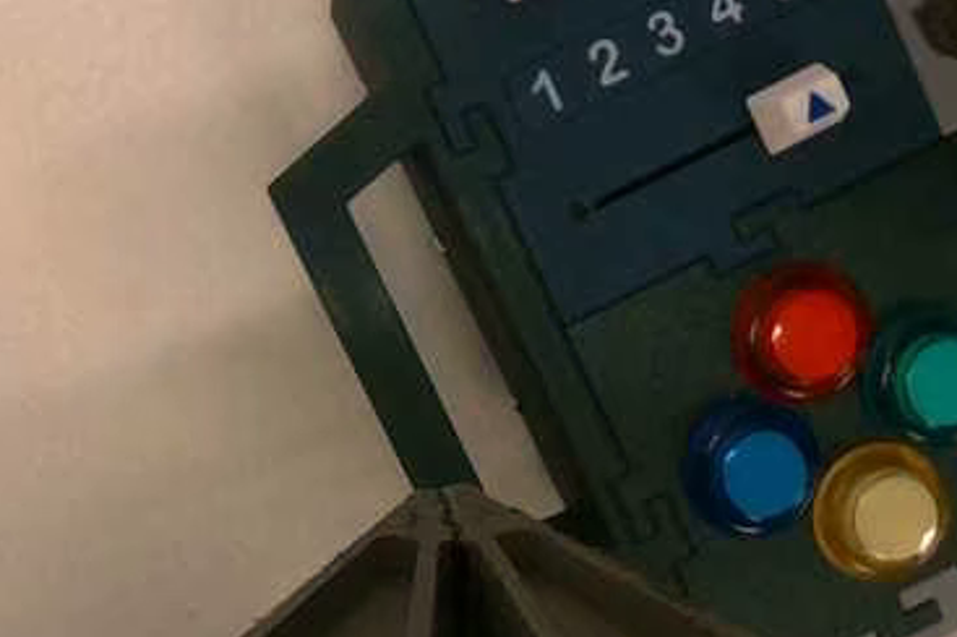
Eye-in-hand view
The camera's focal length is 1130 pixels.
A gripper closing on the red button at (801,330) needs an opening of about 0.030 metres.
